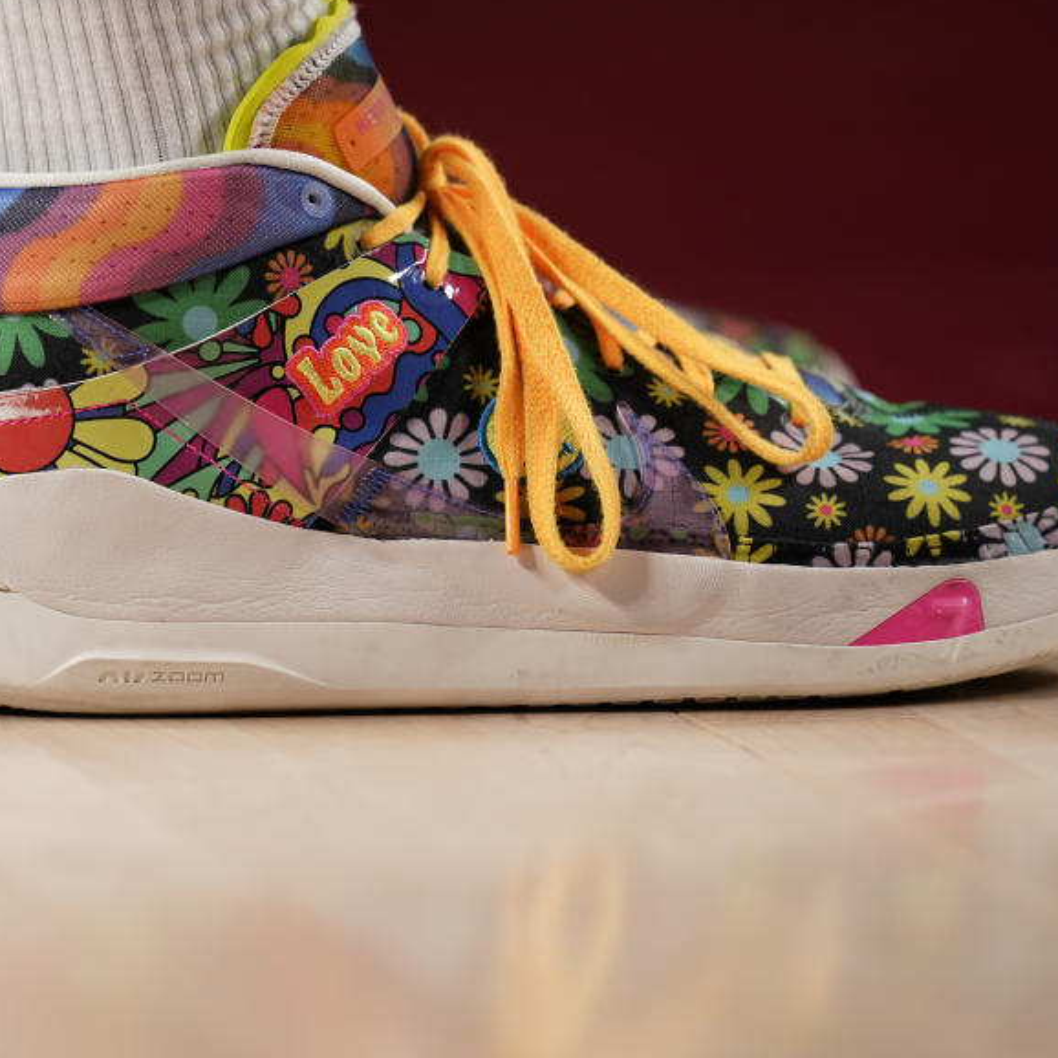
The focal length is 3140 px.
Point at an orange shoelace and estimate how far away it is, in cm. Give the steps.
Position in the image: (542, 346)
Edges: (403, 116), (773, 464)
Apparent size = √((773 - 403)² + (464 - 116)²) = 508 px
Physical size ≈ 12.3 cm
Distance = focal length · physical size / apparent size = 3140 · 12.3 / 508 = 76.0 cm
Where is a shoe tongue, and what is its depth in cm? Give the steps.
Position in the image: (330, 107)
Edges: (277, 57), (412, 183)
Apparent size = √((412 - 277)² + (183 - 57)²) = 185 px
Physical size ≈ 4.4 cm
Distance = focal length · physical size / apparent size = 3140 · 4.4 / 185 = 74.7 cm
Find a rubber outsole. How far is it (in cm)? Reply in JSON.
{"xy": [442, 650], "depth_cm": 75.0}
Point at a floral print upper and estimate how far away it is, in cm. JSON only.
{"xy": [414, 379], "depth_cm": 74.8}
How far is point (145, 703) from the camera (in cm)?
75.1
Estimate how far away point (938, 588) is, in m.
0.761
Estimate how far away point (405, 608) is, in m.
0.749
